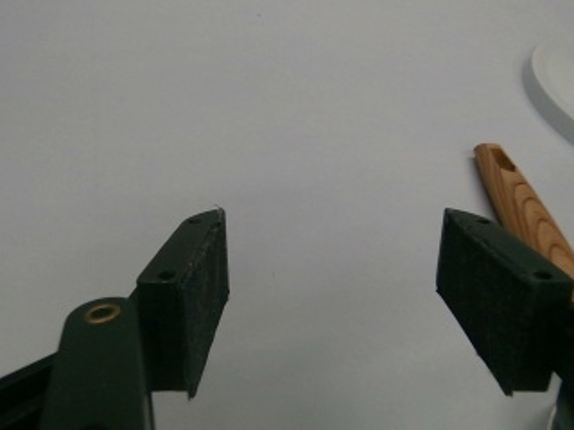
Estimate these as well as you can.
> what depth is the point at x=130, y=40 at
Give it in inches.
11.5 inches.
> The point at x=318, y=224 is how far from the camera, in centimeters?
18.9 centimeters.
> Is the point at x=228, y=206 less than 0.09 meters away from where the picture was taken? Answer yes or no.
No.
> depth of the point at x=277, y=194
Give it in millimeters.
200 millimeters.
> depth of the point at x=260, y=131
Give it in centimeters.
23.2 centimeters.
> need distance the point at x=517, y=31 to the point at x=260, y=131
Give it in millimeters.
288 millimeters.
